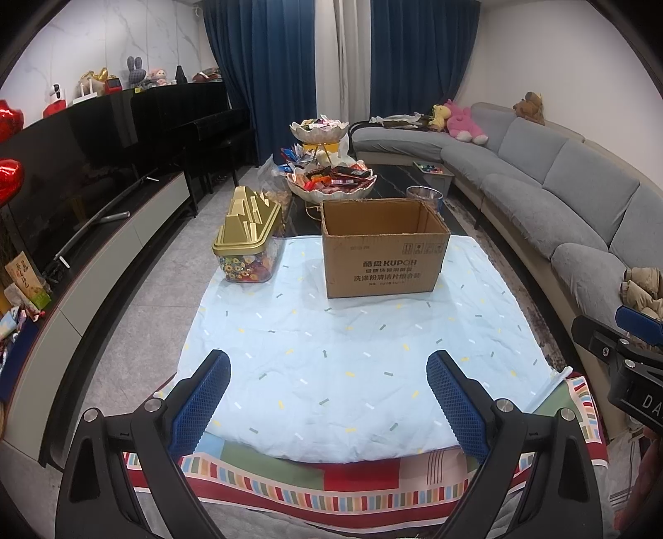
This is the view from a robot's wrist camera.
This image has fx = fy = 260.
1. Let me know whether the surface at (335, 273) is farther from the camera than 20 centimetres. True or false?
true
2. Along the viewing direction, how far away is the surface at (498, 413) in cm? Roughly is fine. Answer in a sentence.
The camera is separated from the surface at (498, 413) by 6 centimetres.
3. Depth of the open brown cardboard box at (383, 249) from the viewer in cm? Roughly is fine. Answer in a sentence.
The image puts the open brown cardboard box at (383, 249) at a depth of 44 centimetres.
4. Going by depth from the camera, is the pale blue cloth at (352, 353) the nearer one relative to the striped mat at (332, 485)? True or false?
false
5. What's the camera's distance to the two-tier white bowl stand at (332, 183) in cm? Roughly is fine. Answer in a sentence.
The two-tier white bowl stand at (332, 183) has a depth from the camera of 70 centimetres.
6. Roughly how far is the two-tier white bowl stand at (332, 183) from the surface at (163, 142) in the actual scene in cm? Roughly is fine. Answer in a sentence.
The two-tier white bowl stand at (332, 183) and the surface at (163, 142) sit about 156 centimetres from each other.
7. how far between the pale blue cloth at (352, 353) and the open brown cardboard box at (383, 249)
Measure in cm. Roughly is fine. Answer in a sentence.
The open brown cardboard box at (383, 249) lies at a distance from the pale blue cloth at (352, 353) of about 19 centimetres.
8. Is the gold lid at (249, 241) farther from the camera than the surface at (369, 88), or is it the other way around? Answer in a sentence.
Of the gold lid at (249, 241) and the surface at (369, 88), the one with the larger depth is the surface at (369, 88).
